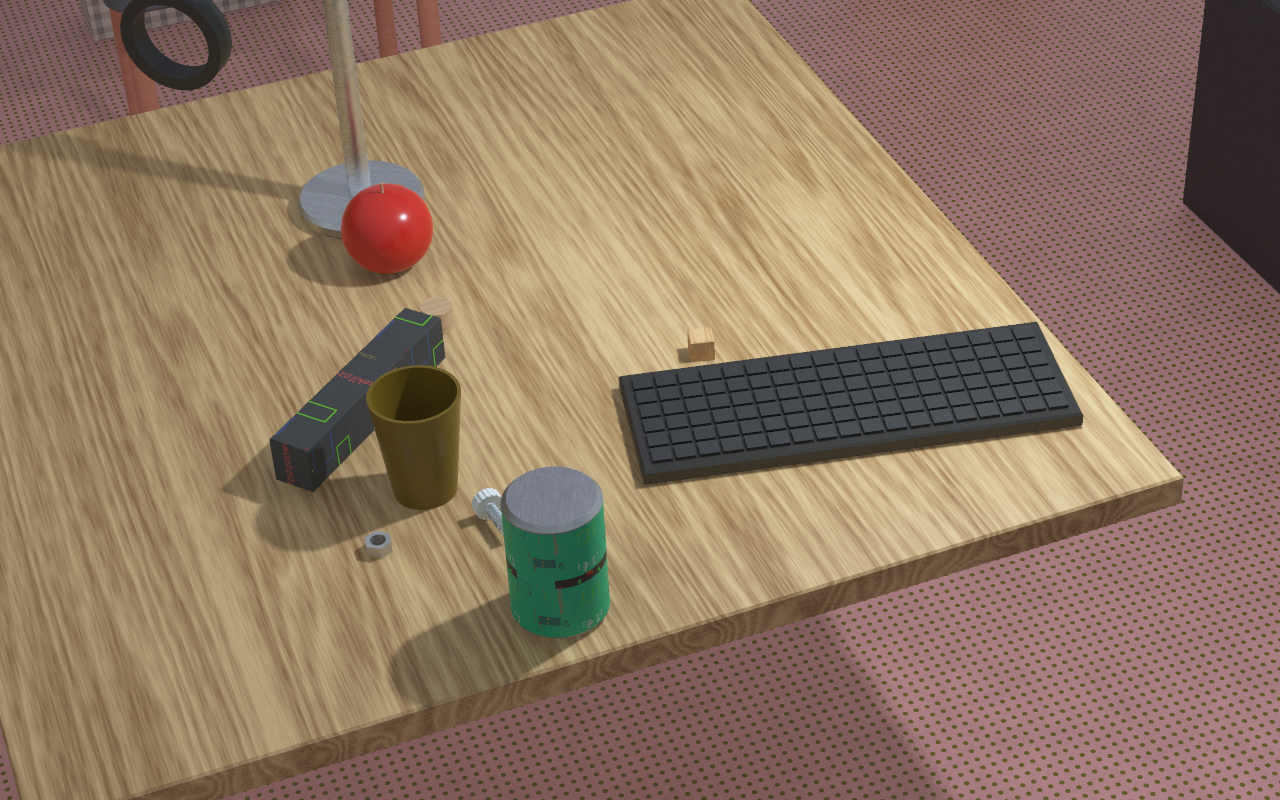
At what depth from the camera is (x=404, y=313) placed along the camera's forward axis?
2070 mm

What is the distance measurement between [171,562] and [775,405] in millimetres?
496

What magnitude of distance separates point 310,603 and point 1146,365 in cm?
158.9

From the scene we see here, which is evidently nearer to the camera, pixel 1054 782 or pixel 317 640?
pixel 317 640

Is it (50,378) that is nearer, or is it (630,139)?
(50,378)

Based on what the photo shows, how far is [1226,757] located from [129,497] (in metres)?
1.253

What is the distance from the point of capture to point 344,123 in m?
2.215

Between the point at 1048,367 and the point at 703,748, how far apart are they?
79.7cm

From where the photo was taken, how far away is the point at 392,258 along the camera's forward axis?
2153 millimetres

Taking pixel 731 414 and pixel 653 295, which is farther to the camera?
pixel 653 295

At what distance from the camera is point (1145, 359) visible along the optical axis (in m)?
3.159

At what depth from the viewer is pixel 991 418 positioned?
1971 mm

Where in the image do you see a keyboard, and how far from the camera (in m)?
[845,402], 1.991 m

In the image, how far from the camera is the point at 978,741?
2.642 m

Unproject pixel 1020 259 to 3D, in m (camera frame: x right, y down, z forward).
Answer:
(0.518, -0.191, 3.347)

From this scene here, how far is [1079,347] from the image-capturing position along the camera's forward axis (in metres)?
3.185

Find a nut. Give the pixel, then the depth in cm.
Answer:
[375, 546], 188.6 cm

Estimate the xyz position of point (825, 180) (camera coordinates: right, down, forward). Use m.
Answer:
(0.172, -0.204, 2.282)

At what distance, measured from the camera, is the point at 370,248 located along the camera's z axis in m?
2.148
